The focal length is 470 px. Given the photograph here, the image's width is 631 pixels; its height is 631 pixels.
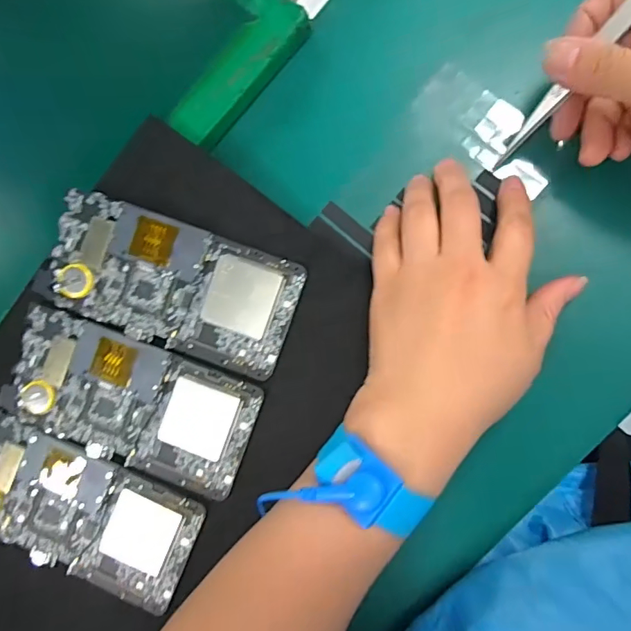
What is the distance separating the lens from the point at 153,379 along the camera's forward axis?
0.930 ft

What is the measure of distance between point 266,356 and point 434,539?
14.6 cm

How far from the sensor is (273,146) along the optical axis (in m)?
0.303

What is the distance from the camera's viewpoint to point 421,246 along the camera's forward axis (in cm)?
24.1

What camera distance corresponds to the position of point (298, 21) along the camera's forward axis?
0.289 metres

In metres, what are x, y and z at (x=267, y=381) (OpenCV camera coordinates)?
(-0.029, 0.040, 0.282)

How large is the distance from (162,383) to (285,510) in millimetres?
109

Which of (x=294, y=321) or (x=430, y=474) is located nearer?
(x=430, y=474)

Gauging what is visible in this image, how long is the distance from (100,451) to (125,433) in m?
0.020

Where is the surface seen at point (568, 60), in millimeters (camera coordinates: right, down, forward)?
(121, -122, 225)

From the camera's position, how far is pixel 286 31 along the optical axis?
0.292 m

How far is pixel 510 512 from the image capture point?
0.869ft

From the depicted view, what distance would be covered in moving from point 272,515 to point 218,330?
0.363 ft

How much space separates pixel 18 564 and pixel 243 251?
0.239 meters

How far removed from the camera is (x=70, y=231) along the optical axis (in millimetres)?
288

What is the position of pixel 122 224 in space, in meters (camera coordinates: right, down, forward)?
(-0.116, -0.054, 0.285)

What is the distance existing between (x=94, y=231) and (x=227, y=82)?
0.408 feet

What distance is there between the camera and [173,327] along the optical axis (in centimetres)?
28.5

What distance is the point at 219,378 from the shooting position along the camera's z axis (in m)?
0.282

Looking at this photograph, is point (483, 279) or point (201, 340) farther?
point (201, 340)

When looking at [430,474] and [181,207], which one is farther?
[181,207]
